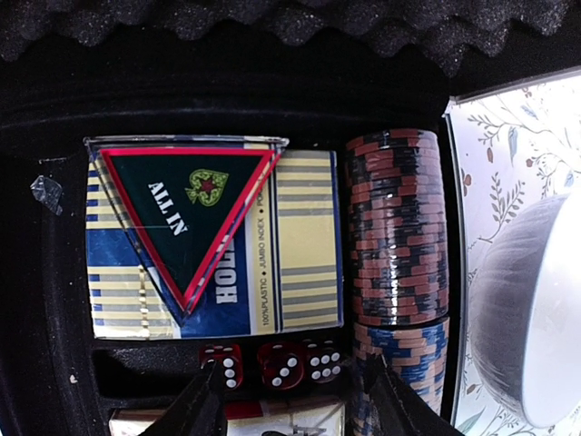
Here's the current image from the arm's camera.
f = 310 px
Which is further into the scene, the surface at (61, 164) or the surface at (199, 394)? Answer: surface at (61, 164)
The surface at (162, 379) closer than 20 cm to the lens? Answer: Yes
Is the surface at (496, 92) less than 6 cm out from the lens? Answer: No
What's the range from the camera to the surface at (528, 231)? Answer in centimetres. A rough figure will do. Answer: 10
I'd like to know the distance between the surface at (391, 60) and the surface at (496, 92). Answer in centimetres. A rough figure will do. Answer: 4
